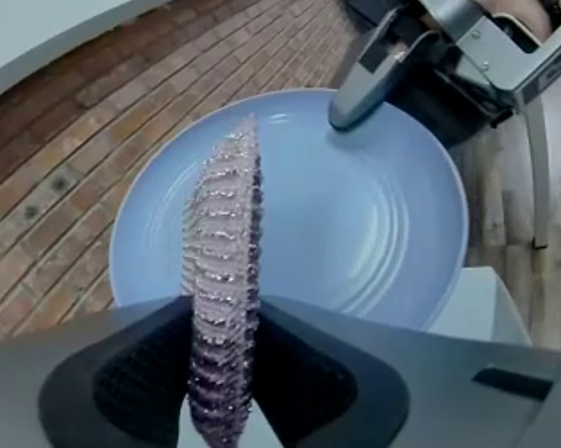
- Tell me if the spot at pixel (x=374, y=120) is farther away than the spot at pixel (x=108, y=181). (Y/N)
= N
- What distance is the spot at pixel (x=36, y=211) from the camera at in centimetres? Leave out the unit.
= 41.2
- From the camera's point of view, is the spot at pixel (x=0, y=138) or the spot at pixel (x=331, y=104) farther away?
= spot at pixel (x=0, y=138)
- distance the spot at pixel (x=108, y=181) and the spot at pixel (x=36, y=211)
Measure in centimetres. Leave out the unit.
= 17.1
- Along the viewing direction, how far away is the spot at pixel (x=411, y=238) in centimetres? Leave out the unit.
= 19.0
- distance from camera to the spot at pixel (x=168, y=72) in centimetres? Leave out the unit.
= 63.4
- Say how far the spot at pixel (x=374, y=120) is from the spot at pixel (x=0, y=138). Measure in centimetres. Leave out the unit.
= 65.2
- What distance is there between the spot at pixel (x=168, y=72) and the spot at pixel (x=411, y=238) in centimetres? Leave out the unit.
= 73.8
